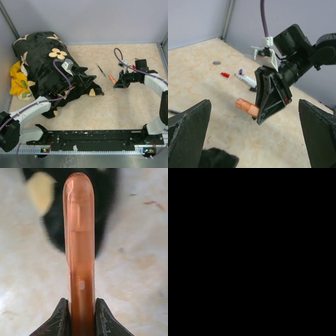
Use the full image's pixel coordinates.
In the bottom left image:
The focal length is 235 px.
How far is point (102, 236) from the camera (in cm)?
25.1
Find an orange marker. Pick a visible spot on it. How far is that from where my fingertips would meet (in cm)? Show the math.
Where the fingertips would meet: at (85, 304), depth ~ 14.9 cm
Orange marker: at (80, 249), depth ~ 10.4 cm
Ahead = object depth - fingertip depth = 10.4 - 14.9 = -4.5 cm
Right of the fingertips ~ -0.1 cm
Down from the fingertips ~ -3.1 cm
Total distance = sqrt(ahead**2 + right**2 + down**2) = sqrt((-4.5)**2 + (-0.1)**2 + (-3.1)**2) = 5.5 cm
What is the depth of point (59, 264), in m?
0.277
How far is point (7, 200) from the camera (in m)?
0.323
